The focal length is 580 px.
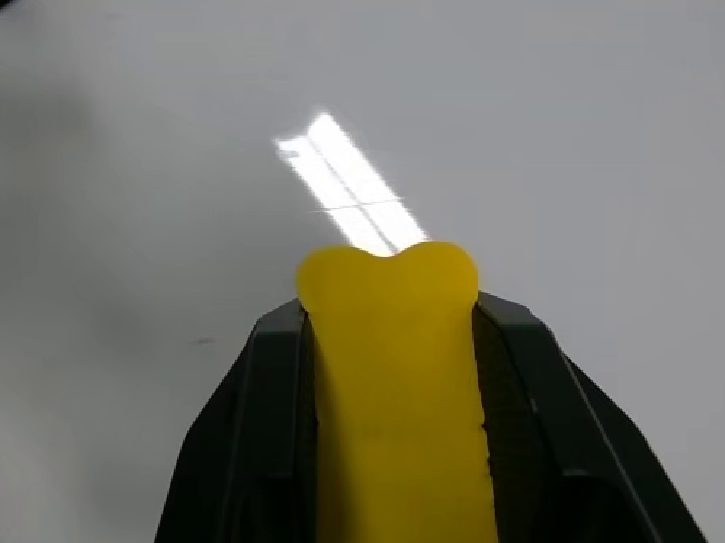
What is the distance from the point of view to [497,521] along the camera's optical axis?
0.08m

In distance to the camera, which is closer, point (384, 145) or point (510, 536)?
point (510, 536)

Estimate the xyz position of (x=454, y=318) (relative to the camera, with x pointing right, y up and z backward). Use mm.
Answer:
(15, -8, -93)

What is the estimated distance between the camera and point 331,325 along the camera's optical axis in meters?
0.09

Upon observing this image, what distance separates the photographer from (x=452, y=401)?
0.09 meters

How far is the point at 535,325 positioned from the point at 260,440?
0.04 meters

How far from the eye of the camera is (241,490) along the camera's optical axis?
6.0cm

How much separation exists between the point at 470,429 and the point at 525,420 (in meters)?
0.02

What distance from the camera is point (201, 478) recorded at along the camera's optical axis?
0.06m

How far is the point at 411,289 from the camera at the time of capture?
0.307ft

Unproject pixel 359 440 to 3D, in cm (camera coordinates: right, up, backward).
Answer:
(0.0, -2.4, -8.3)

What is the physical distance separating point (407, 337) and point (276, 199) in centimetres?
6.9

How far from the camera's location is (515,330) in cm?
8.2

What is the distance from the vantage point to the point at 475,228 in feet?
0.46

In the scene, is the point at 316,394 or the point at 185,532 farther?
the point at 316,394

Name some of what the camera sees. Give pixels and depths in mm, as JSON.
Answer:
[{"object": "eraser", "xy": [393, 427], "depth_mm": 84}]

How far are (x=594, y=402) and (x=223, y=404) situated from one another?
1.81 inches
